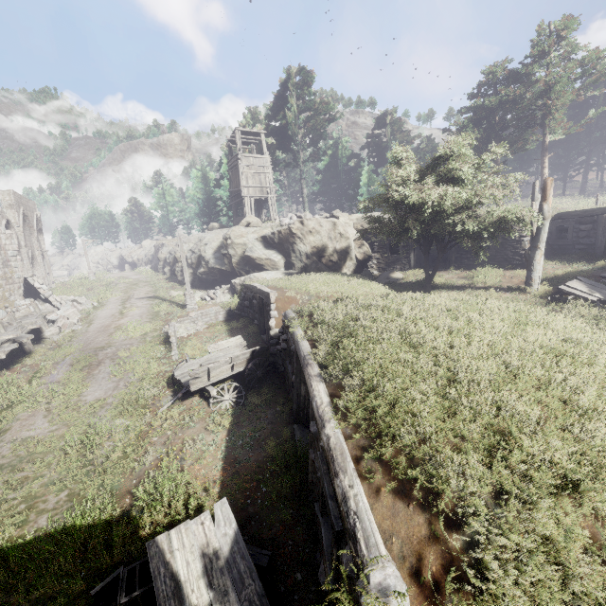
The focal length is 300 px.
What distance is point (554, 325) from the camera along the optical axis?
677cm

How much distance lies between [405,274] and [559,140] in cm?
3627

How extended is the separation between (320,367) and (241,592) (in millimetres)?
3808

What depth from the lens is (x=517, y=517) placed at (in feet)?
10.1

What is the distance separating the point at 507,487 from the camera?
3.19 metres

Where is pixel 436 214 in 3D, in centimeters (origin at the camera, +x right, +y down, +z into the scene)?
(611, -404, 1382)

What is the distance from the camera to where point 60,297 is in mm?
22109

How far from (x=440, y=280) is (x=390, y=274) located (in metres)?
3.34

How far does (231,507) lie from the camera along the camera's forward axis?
6.65 meters

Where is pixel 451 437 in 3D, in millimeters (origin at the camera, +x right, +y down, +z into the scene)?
(1893, 1724, 3871)

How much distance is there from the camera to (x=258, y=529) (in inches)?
242

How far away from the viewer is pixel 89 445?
26.3 feet

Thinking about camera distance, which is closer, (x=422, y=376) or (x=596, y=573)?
(x=596, y=573)

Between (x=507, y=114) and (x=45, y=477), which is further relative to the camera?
(x=507, y=114)

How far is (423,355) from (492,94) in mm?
30931

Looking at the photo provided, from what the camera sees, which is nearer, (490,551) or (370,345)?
(490,551)

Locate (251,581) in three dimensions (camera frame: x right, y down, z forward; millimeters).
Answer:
(-818, 4422, 4805)

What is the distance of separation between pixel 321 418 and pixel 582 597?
10.6 ft

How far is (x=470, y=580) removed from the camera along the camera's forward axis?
2814 mm

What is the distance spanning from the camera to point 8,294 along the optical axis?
2203 centimetres

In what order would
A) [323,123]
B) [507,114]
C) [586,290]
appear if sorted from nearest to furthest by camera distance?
[586,290] < [507,114] < [323,123]

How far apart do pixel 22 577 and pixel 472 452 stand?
7.73m

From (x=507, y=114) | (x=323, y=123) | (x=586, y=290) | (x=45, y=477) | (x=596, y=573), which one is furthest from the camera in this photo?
(x=323, y=123)
